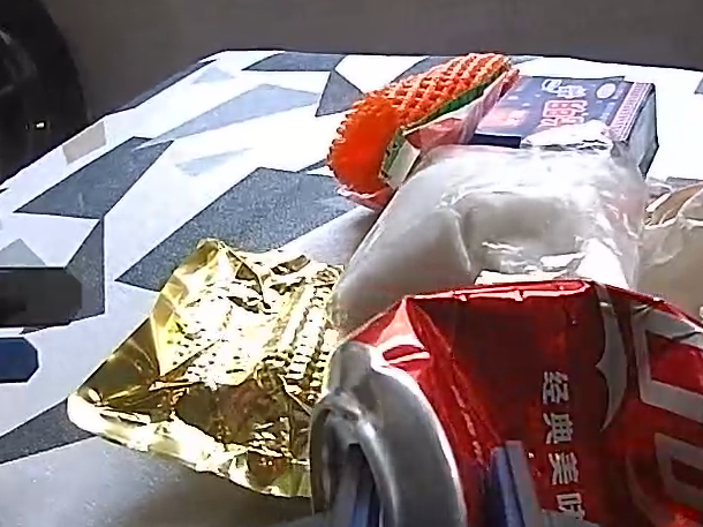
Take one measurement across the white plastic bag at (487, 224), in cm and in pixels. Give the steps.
True size ≈ 10.7 cm
Edges: (359, 244), (644, 200)
Size in pixels = sqrt((644 - 359)^2 + (244 - 200)^2) = 288 px
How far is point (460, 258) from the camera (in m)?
0.226
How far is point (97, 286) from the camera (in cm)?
37.8
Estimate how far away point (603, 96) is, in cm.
35.8
